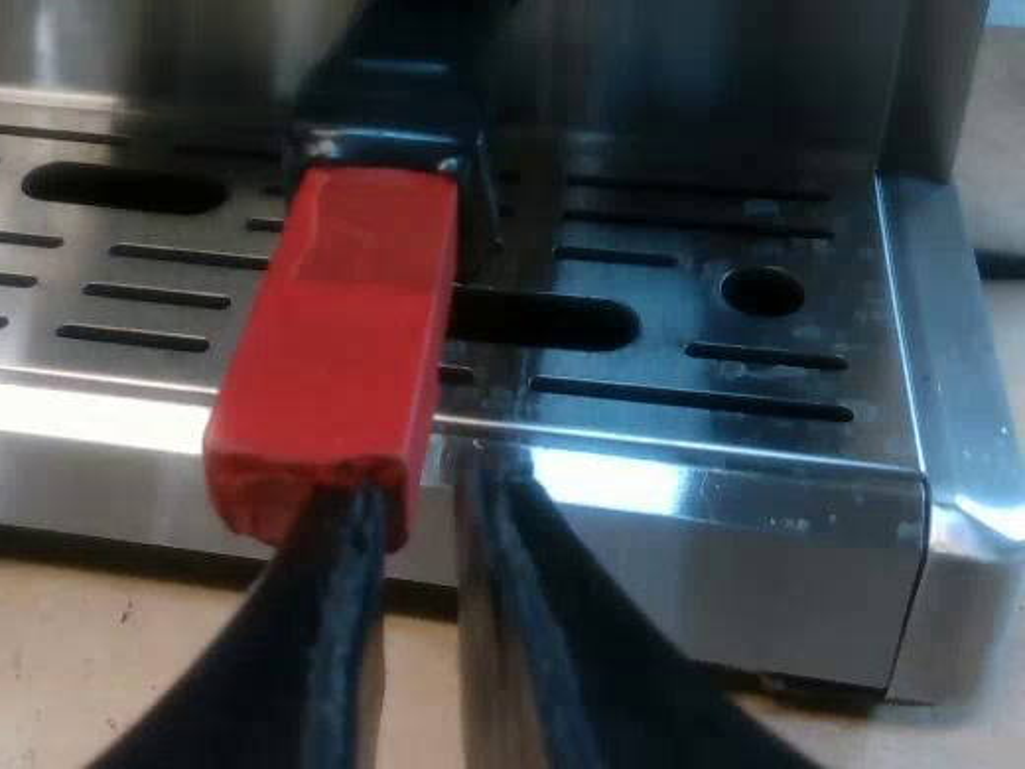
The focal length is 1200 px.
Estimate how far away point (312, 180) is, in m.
0.151
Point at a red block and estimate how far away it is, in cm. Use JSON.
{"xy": [330, 383], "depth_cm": 12.5}
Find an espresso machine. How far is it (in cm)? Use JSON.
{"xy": [720, 330], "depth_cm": 27.1}
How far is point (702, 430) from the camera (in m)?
0.247
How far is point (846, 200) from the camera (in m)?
0.307
